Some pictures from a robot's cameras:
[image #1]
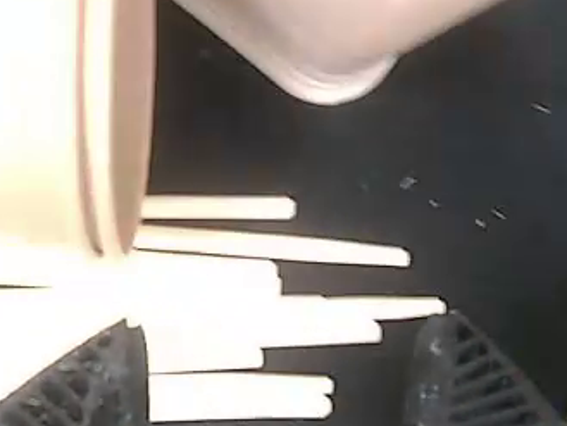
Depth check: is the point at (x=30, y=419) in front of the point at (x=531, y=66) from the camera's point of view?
yes
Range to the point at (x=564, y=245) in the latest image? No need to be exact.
22 cm
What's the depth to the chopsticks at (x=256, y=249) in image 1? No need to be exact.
20 cm
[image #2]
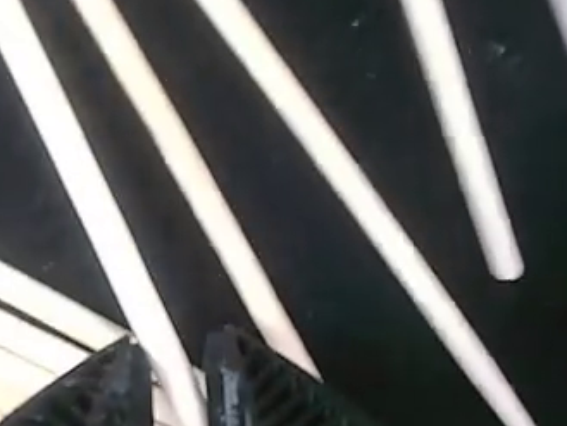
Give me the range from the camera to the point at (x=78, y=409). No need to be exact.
11 cm
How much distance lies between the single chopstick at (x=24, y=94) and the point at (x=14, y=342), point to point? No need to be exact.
5 cm
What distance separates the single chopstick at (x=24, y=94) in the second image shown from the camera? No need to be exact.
13 cm
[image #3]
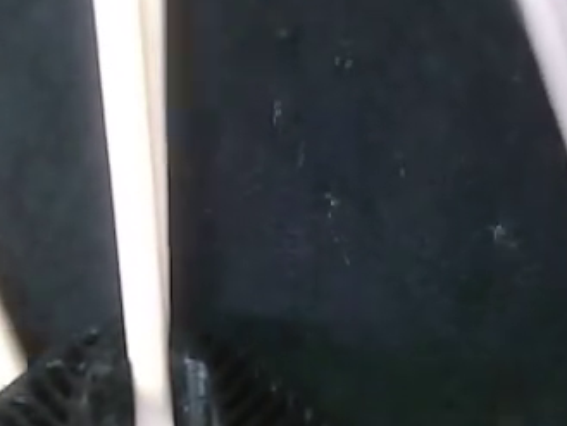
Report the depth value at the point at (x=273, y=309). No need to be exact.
12 cm
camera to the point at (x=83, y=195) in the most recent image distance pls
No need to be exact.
11 cm
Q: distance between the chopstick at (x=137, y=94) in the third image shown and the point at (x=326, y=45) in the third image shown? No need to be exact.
3 cm
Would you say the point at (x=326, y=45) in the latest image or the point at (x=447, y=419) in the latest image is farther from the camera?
the point at (x=447, y=419) in the latest image
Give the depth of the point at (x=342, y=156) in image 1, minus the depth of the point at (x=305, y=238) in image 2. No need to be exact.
6 cm
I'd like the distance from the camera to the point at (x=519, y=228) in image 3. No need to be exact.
12 cm
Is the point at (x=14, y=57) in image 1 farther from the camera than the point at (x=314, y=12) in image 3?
yes
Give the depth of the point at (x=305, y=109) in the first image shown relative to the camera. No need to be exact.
21 cm
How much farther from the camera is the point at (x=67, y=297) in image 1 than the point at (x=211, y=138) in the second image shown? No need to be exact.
5 cm
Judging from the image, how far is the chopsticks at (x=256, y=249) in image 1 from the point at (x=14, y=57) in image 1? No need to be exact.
9 cm
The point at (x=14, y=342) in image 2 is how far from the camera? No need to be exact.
14 cm
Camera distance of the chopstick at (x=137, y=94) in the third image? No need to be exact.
11 cm
